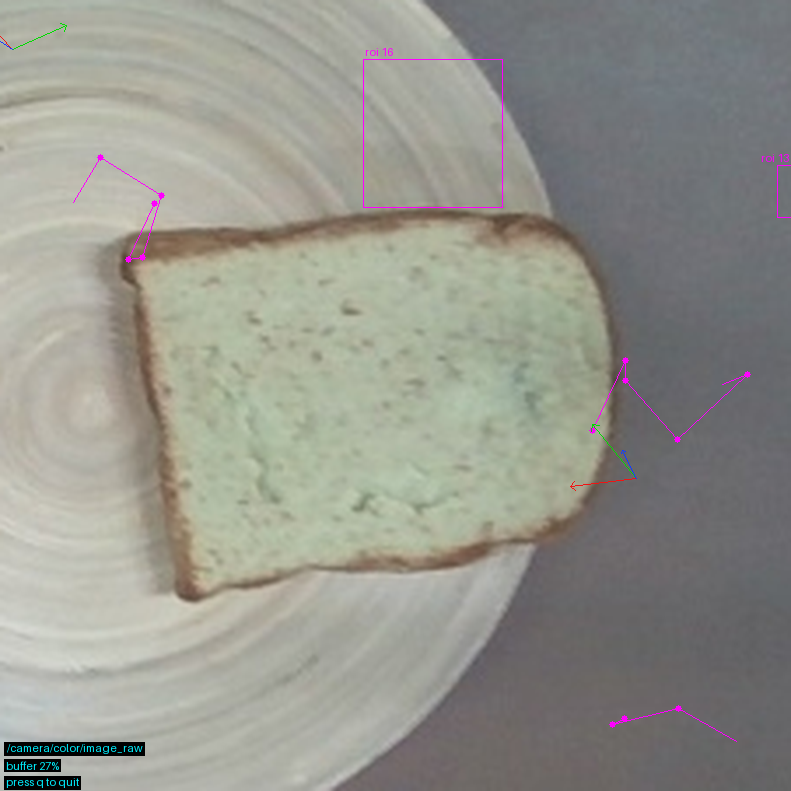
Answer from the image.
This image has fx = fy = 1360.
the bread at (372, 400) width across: 14.1 cm
